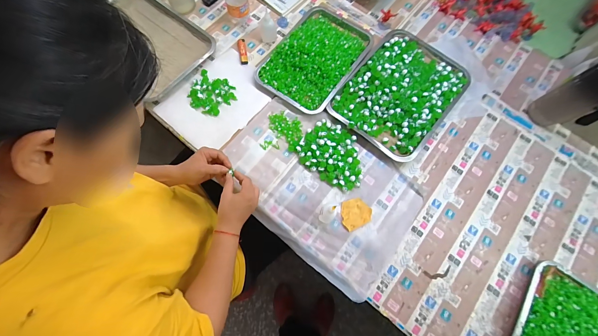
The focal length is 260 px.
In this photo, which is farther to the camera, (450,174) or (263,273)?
(263,273)

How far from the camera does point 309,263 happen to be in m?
0.56

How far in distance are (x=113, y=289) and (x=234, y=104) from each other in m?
0.48

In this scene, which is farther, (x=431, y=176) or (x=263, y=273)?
(x=263, y=273)

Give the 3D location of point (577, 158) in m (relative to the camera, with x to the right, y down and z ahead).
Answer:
(0.626, -0.021, 0.577)

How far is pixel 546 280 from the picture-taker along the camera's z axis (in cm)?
50.4

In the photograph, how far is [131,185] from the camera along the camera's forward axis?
1.506ft

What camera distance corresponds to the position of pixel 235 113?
2.133 feet

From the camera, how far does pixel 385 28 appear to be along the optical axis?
2.386ft

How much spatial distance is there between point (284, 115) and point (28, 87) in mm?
487

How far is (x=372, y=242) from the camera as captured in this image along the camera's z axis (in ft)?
1.87

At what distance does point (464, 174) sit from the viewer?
596 mm

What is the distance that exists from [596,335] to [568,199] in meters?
0.25

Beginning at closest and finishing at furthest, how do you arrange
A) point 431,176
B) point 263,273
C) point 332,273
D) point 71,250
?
point 71,250, point 332,273, point 431,176, point 263,273

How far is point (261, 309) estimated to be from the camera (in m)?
1.13

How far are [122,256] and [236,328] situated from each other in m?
0.97

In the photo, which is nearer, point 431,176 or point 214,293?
point 214,293

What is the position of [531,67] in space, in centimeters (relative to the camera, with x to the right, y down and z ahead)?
(62.2, -27.0, 68.5)

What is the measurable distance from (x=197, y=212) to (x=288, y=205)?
20.8cm

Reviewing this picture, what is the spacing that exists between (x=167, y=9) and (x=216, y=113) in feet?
1.20

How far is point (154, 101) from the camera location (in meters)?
0.65

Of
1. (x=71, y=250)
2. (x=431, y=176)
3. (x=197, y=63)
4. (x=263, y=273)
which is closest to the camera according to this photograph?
(x=71, y=250)

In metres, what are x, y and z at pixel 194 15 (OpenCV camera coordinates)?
(-0.302, -0.441, 0.739)
